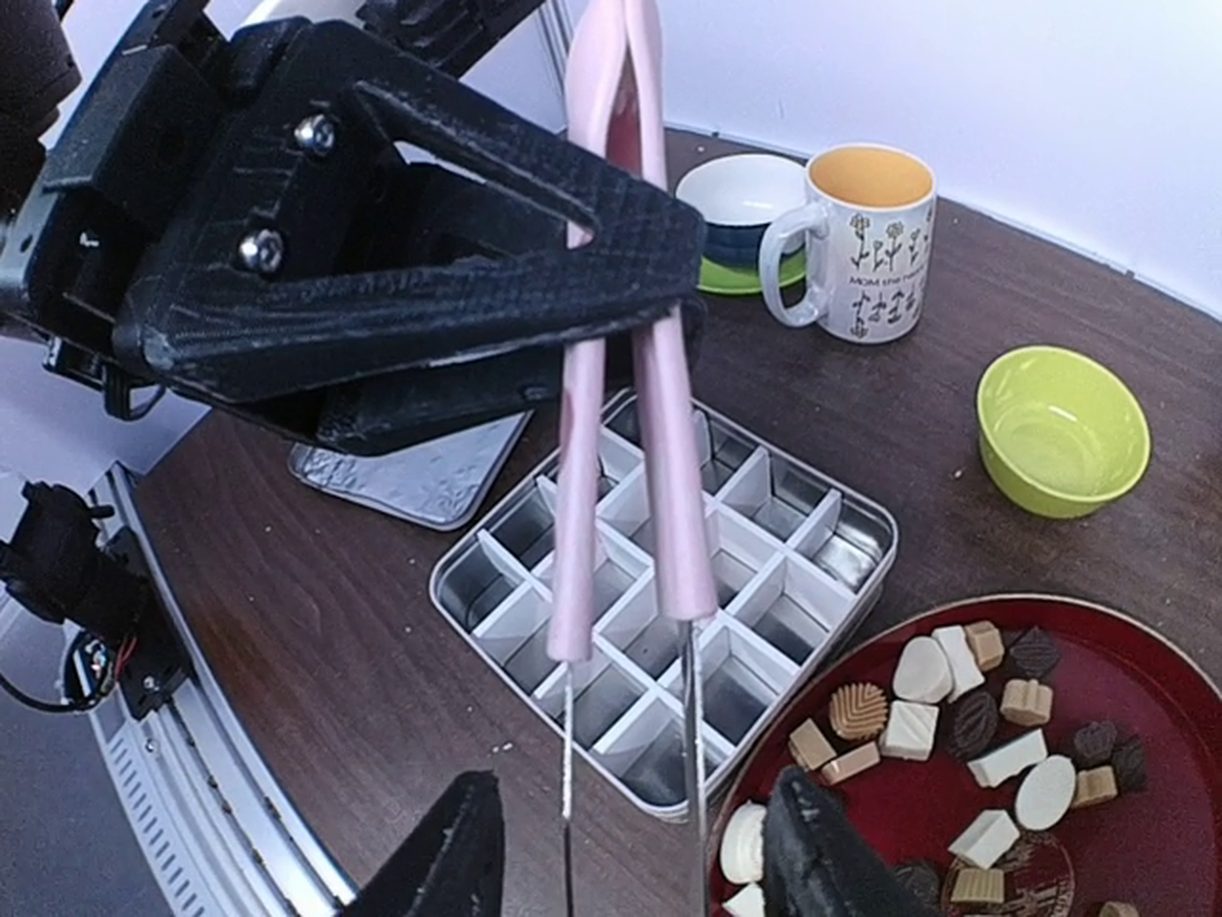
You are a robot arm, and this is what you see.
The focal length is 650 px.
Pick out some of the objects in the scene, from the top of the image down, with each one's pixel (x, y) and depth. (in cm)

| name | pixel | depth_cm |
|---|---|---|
| blue white bowl | [737, 197] | 51.7 |
| white floral mug | [865, 220] | 35.3 |
| green bowl | [1062, 436] | 34.8 |
| silver compartment tray | [799, 556] | 30.1 |
| chocolate candy | [986, 644] | 27.8 |
| chocolate candy | [1033, 654] | 27.2 |
| chocolate candy | [1028, 703] | 25.4 |
| chocolate candy | [858, 711] | 27.8 |
| chocolate candy | [972, 719] | 26.3 |
| chocolate candy | [1095, 744] | 23.6 |
| chocolate candy | [808, 746] | 27.2 |
| chocolate candy | [1129, 761] | 22.2 |
| chocolate candy | [1095, 786] | 22.1 |
| chocolate candy | [921, 879] | 22.5 |
| chocolate candy | [972, 885] | 21.6 |

